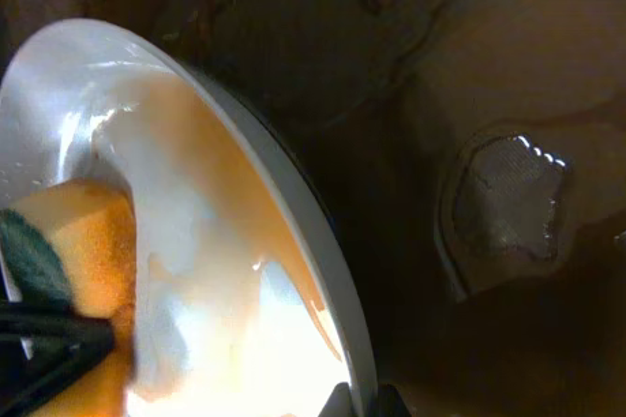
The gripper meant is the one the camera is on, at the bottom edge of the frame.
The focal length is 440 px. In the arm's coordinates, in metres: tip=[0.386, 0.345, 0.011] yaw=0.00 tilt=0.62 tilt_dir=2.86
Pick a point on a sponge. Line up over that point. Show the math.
Sponge: pixel (66, 229)
Going straight down, the gripper lands at: (404, 370)
Offset right in the picture ≈ -0.122 m
Offset up in the picture ≈ 0.023 m
Picture right, in the arm's axes = (cos(yaw), sin(yaw)) = (cos(0.00), sin(0.00)) = (1.000, 0.000)
Picture up, in the arm's axes = (-sin(yaw), cos(yaw)) = (0.000, 1.000)
Move = offset right × picture right + offset up × picture up = -0.122 × (1.000, 0.000) + 0.023 × (0.000, 1.000) = (-0.122, 0.023) m
Target = tip + move = (0.386, 0.345) + (-0.122, 0.023) = (0.264, 0.368) m
Distance to move = √((-0.122)² + 0.023²) = 0.124 m
Lined up before the move (within 0.02 m)? 0.124 ≥ 0.02, so no
